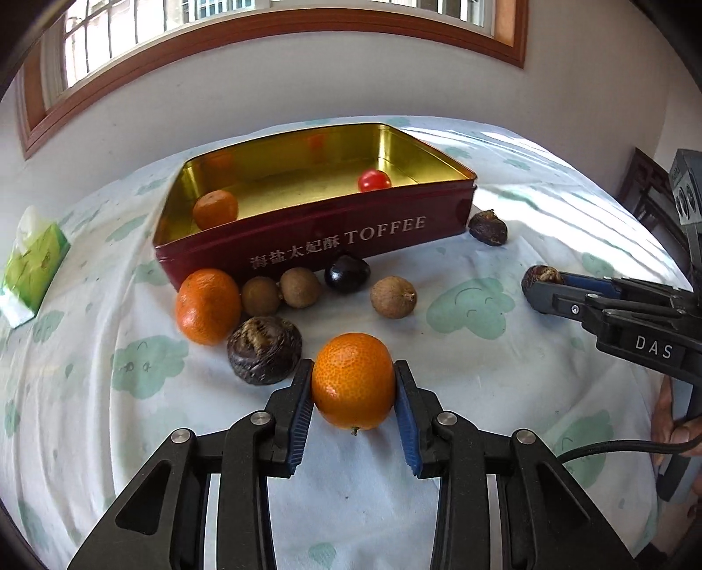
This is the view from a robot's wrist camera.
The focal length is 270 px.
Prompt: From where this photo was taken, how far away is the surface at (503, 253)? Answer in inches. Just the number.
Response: 7.6

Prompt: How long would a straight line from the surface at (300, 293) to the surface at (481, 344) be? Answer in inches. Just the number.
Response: 4.2

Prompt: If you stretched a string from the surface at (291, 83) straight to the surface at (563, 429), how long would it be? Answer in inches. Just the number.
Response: 28.1

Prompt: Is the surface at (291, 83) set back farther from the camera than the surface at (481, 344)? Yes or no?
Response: Yes

